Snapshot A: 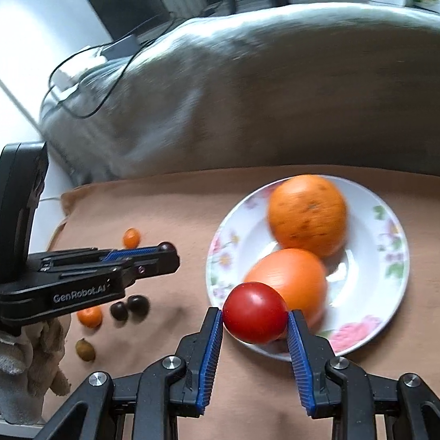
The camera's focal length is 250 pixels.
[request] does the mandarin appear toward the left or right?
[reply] right
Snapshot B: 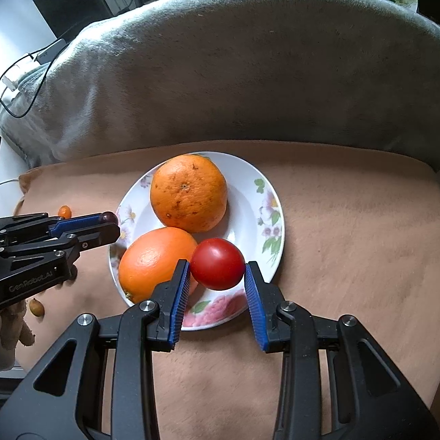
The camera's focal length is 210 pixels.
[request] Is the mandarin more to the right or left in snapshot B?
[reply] left
